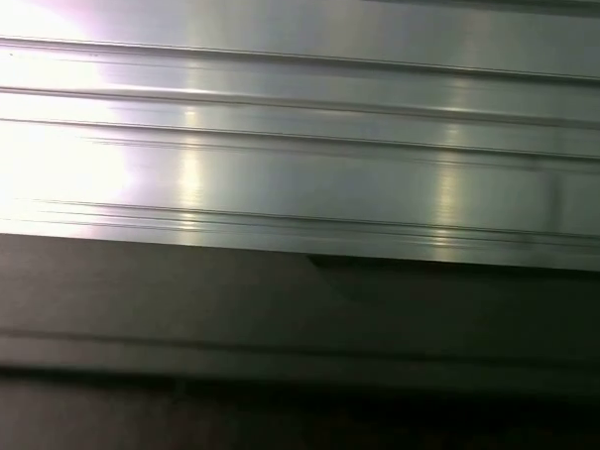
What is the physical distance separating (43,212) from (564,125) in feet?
0.921

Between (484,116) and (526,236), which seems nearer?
(484,116)

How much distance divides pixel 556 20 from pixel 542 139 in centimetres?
5.7

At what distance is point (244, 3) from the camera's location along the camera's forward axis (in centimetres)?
19.3

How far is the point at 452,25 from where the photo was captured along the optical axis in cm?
19.3

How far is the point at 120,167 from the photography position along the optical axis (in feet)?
0.679

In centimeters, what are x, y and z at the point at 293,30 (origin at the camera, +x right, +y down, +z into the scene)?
(-0.3, -9.6, 19.3)

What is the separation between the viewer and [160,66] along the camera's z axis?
197mm

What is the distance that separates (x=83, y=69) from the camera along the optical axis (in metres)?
0.197

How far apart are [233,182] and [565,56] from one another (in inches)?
7.04

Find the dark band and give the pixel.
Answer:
(299, 310)

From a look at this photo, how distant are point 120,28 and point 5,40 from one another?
0.196 feet

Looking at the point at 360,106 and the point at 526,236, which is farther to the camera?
the point at 526,236

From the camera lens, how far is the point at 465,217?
21.8 centimetres

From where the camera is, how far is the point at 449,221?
8.62 inches

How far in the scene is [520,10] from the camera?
0.192 meters

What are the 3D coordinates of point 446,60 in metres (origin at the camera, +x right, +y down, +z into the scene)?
(0.073, -0.081, 0.194)
